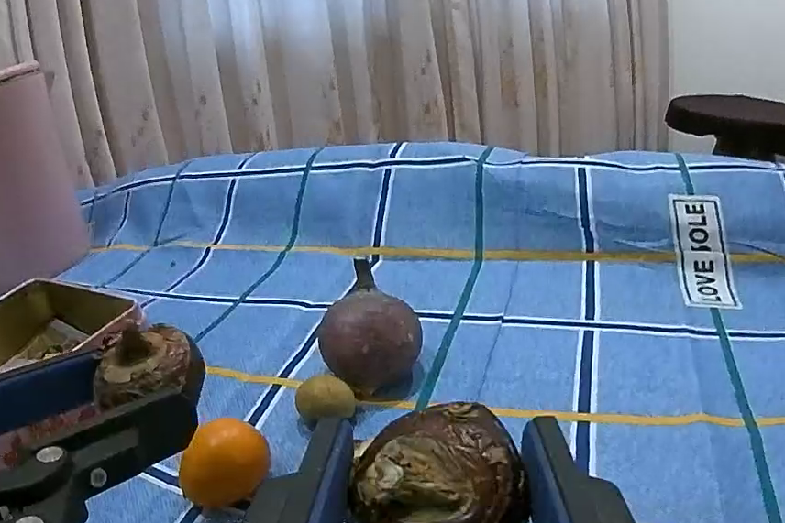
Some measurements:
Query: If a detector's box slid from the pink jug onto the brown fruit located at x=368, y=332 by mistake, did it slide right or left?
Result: right
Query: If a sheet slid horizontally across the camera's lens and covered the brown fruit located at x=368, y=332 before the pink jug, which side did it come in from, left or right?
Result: right
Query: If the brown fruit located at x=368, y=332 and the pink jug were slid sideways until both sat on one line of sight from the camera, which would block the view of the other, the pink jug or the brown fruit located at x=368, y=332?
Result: the brown fruit
